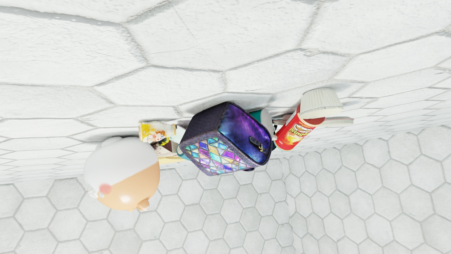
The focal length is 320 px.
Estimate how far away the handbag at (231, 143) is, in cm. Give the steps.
Edges: (179, 143), (272, 143)
True span across the view ≈ 26.5 cm
Span in pixels = 272 - 179 = 93 px
Distance from the camera = focal length * true span / span in pixels = 320 * 26.5 / 93 = 91.2 cm
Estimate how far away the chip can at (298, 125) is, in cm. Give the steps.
Edges: (274, 145), (325, 117)
True span across the view ≈ 18.4 cm
Span in pixels = sqrt((325 - 274)^2 + (145 - 117)^2) = 58 px
Distance from the camera = focal length * true span / span in pixels = 320 * 18.4 / 58 = 101.5 cm
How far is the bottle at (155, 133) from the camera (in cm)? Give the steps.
Edges: (138, 132), (175, 129)
True span across the view ≈ 11.2 cm
Span in pixels = sqrt((175 - 138)^2 + (132 - 129)^2) = 37 px
Distance from the camera = focal length * true span / span in pixels = 320 * 11.2 / 37 = 96.9 cm
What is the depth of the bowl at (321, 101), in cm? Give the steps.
Edges: (299, 105), (342, 105)
True span across the view ≈ 11.6 cm
Span in pixels = 342 - 299 = 43 px
Distance from the camera = focal length * true span / span in pixels = 320 * 11.6 / 43 = 86.3 cm
